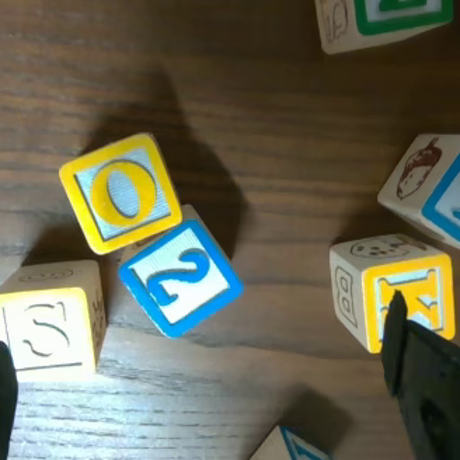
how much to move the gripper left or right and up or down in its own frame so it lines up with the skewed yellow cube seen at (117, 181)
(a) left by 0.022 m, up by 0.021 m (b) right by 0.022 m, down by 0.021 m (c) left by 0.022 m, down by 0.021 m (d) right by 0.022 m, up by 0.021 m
a
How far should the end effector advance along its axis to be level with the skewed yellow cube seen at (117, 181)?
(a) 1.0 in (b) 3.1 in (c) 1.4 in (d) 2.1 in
d
